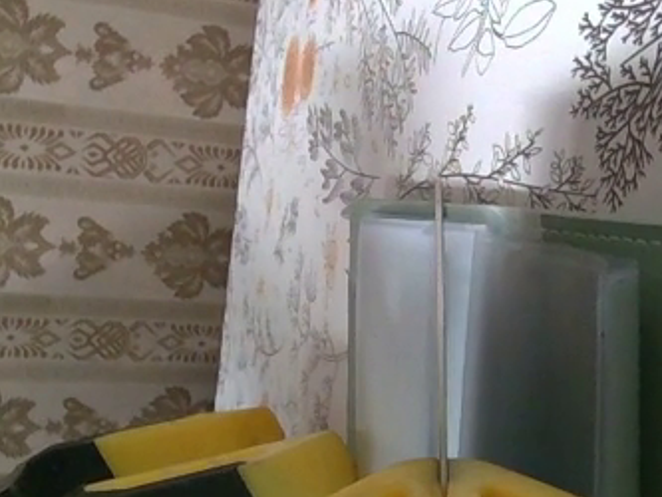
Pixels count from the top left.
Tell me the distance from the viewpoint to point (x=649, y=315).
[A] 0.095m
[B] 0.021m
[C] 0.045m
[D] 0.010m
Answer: A
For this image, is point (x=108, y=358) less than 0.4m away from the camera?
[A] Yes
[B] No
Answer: B
